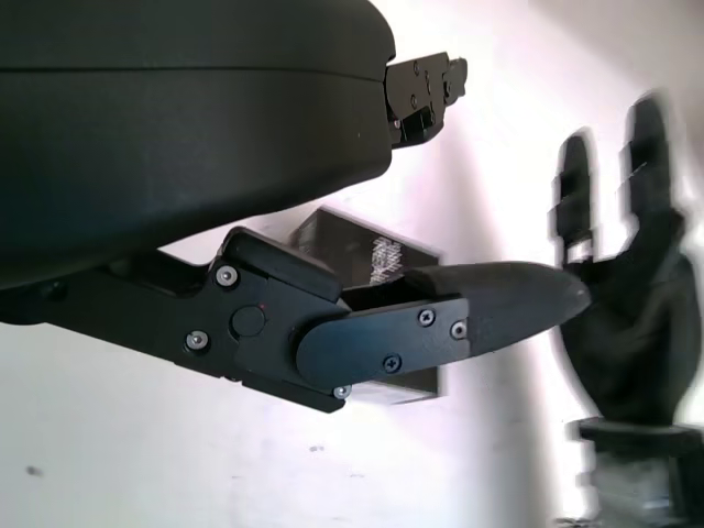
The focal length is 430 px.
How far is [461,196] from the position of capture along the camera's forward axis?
0.360 m

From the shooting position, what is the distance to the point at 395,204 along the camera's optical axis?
12.66 inches

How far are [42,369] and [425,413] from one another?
21.0 centimetres

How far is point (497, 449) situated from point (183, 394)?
0.727 feet

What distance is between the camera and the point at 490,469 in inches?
11.62

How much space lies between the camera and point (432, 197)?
34.3 centimetres

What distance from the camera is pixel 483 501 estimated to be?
28.4cm

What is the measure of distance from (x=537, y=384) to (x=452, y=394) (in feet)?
0.315

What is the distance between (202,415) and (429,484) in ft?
0.486

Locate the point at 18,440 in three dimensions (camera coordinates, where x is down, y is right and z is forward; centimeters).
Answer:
(7.1, -13.1, 16.8)

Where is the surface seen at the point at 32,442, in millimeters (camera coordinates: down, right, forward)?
(73, -127, 170)

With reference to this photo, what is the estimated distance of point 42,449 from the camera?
0.171 m

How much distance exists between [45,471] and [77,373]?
0.124 feet

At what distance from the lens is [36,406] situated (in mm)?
174

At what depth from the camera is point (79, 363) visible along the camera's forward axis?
18.5cm

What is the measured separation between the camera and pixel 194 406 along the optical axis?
0.203m

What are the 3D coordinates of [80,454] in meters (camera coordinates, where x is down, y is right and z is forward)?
(0.080, -0.111, 0.176)
